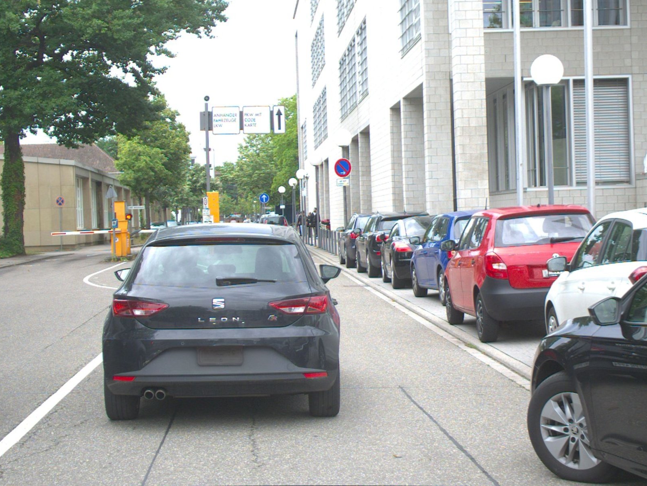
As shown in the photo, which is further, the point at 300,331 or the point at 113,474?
the point at 300,331

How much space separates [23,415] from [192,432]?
4.79ft

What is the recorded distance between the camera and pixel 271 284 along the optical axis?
934 centimetres

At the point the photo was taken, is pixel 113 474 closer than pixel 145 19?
Yes

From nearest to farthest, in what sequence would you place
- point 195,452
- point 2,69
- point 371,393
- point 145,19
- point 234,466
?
point 234,466, point 195,452, point 371,393, point 145,19, point 2,69

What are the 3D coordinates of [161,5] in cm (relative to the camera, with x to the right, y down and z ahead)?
(-676, -987, 5783)

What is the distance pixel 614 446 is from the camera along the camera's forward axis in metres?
7.19

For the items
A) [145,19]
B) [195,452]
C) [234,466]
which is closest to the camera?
[234,466]

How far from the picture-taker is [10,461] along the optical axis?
833cm

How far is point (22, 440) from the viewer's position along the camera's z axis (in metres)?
9.14

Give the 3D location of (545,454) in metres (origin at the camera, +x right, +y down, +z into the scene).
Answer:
(1.27, 1.19, 7.90)

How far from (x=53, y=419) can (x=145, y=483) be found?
2479 millimetres

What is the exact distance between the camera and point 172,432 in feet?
31.1

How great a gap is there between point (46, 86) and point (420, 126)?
20.5 m

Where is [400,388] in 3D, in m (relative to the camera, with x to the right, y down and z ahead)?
(0.66, 1.23, 11.89)

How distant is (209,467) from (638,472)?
2.57m

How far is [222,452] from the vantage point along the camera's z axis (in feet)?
28.4

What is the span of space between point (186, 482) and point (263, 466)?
0.70 meters

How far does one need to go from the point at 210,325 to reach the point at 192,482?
1766mm

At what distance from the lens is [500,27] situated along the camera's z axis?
36.7 m

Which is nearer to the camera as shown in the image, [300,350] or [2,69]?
[300,350]

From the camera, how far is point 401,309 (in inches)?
836

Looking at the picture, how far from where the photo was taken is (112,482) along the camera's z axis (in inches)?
304
